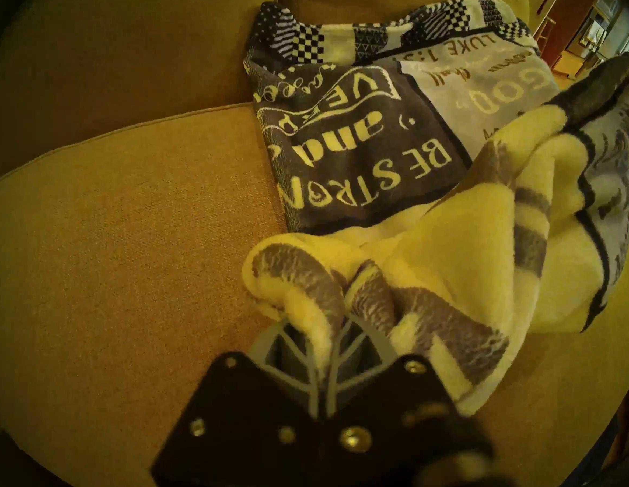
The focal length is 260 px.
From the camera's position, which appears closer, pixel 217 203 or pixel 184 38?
pixel 217 203

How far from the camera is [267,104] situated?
12.04 inches

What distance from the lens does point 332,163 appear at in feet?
0.89

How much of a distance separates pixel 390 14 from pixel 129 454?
0.62 metres

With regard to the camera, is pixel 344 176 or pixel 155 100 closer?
pixel 344 176

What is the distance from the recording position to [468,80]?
33.0 centimetres

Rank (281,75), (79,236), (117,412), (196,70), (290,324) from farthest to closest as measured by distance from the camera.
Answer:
(281,75) > (196,70) > (79,236) > (117,412) > (290,324)

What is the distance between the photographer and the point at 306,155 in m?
0.28

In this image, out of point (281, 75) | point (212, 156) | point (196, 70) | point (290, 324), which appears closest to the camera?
point (290, 324)

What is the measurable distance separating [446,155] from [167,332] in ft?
1.05

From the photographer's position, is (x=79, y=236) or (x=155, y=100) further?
(x=155, y=100)

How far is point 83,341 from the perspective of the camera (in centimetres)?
18.2

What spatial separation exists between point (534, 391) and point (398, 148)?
299mm

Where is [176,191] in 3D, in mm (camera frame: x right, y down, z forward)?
(-135, -51, 249)

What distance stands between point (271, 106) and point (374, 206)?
0.18 m

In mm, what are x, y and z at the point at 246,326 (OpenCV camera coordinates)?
(-55, 68, 211)

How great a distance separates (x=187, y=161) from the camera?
0.871 ft

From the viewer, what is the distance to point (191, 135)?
28.3 cm

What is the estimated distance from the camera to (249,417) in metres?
0.06

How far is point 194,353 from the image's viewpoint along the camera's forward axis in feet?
0.64

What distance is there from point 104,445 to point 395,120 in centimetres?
40.1

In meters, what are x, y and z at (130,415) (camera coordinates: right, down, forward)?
(-0.139, 0.129, 0.168)

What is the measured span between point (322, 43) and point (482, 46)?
293 millimetres
